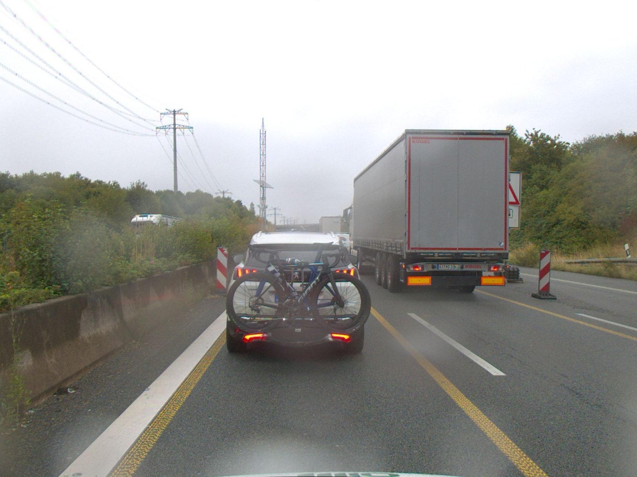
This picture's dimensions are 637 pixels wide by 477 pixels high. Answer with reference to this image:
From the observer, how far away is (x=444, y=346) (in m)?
9.12

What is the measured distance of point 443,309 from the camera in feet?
47.9

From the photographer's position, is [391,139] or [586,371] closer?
[586,371]

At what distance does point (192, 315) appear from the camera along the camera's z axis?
12.4m

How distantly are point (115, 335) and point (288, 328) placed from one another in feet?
8.93

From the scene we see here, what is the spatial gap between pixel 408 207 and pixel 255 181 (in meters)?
52.3

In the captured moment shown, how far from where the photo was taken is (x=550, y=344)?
9330 millimetres

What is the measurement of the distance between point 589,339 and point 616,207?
99.6 feet

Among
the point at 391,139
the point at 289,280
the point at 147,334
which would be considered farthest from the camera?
the point at 391,139

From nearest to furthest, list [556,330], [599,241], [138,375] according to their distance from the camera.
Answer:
[138,375] < [556,330] < [599,241]

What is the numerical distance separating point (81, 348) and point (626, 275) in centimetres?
2301

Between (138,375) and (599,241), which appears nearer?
(138,375)

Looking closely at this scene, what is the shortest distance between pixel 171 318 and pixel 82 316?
4171 mm

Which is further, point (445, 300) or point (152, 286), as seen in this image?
point (445, 300)

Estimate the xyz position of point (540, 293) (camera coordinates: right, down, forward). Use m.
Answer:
(5.77, 1.38, 16.76)

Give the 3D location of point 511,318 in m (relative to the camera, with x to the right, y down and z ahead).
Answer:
(3.70, 1.46, 12.34)

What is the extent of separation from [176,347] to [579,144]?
50.1 metres

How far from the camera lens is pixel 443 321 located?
1182 cm

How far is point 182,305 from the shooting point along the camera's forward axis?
1253 cm

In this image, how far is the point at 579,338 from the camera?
32.7 feet

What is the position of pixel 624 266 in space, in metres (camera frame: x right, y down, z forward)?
(12.83, 1.13, 27.04)

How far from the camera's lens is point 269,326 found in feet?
23.9

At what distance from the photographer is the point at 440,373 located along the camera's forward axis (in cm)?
724
